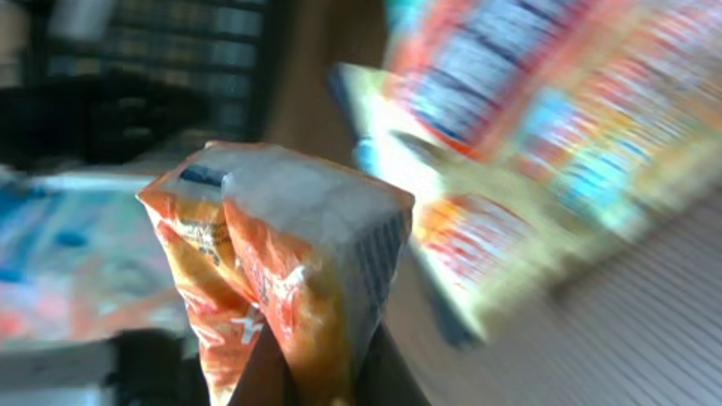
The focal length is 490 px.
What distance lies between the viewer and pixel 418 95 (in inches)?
6.57

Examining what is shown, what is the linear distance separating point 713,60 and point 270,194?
12.9cm

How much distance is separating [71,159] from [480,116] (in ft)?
0.958

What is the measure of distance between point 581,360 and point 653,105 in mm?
106

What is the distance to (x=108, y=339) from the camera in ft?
1.654

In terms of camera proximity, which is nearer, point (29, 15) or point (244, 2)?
point (29, 15)

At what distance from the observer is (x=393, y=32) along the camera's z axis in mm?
346

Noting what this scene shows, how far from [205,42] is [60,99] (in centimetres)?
21.8

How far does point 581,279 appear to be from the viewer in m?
0.206

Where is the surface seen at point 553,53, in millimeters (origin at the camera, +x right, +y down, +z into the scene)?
(58, -46, 152)

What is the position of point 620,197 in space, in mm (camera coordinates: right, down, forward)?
(84, -2, 167)

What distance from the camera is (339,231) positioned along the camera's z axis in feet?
0.256

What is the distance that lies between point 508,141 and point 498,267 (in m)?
0.049

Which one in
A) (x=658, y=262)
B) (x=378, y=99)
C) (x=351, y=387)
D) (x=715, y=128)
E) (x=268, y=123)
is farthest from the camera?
(x=268, y=123)

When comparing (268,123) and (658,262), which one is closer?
(658,262)

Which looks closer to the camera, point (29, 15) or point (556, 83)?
point (556, 83)

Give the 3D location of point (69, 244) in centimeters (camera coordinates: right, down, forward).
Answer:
(-63.0, 9.2, 99.5)

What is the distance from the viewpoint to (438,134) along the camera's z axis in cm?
16.9

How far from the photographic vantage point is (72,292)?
104.4 cm

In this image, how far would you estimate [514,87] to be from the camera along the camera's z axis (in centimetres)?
15.9

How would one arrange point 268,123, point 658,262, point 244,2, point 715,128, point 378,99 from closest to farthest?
point 715,128
point 658,262
point 378,99
point 244,2
point 268,123

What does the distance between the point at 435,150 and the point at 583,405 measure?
0.391 feet

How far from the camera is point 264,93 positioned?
1.856 feet
